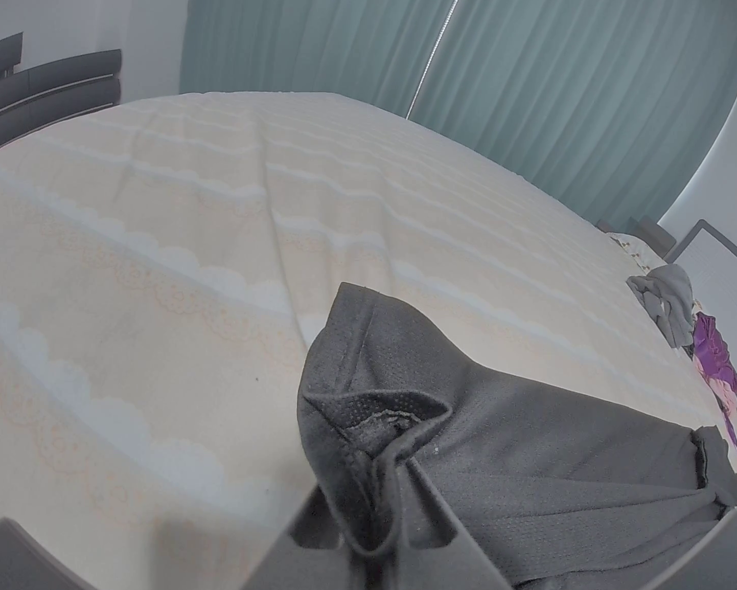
- Range to pixel (526, 208)?
- 49.1 cm
- Range to pixel (299, 213)?
- 17.8 cm
- Range to pixel (515, 136)?
- 115.8 cm
